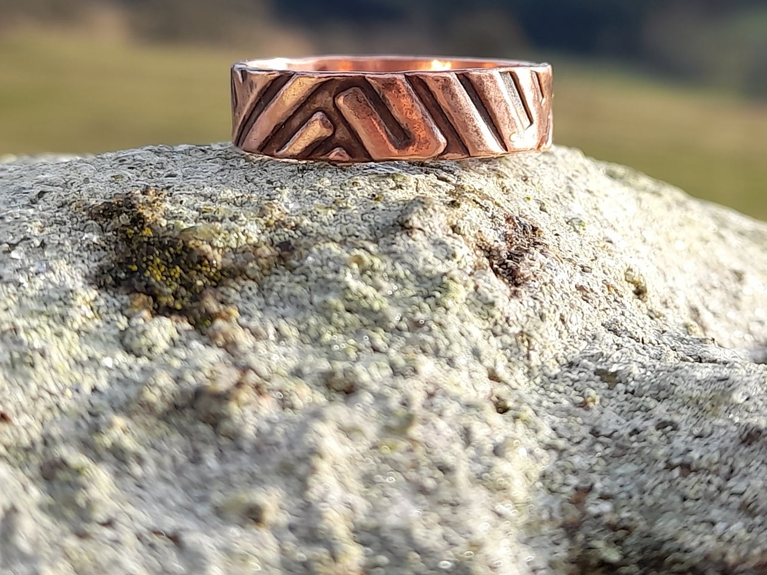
I'd like to know the distance between the point at (16, 259) and the copper ring seen at (389, 108). I need it in cm. Number only.
2.5
depth from camera for the copper ring seen at (389, 108)
I need it in cm. Number only.
9.6
Compute the depth of the point at (489, 216) in camera coordinates. I need it in cm. Number only.
9.3
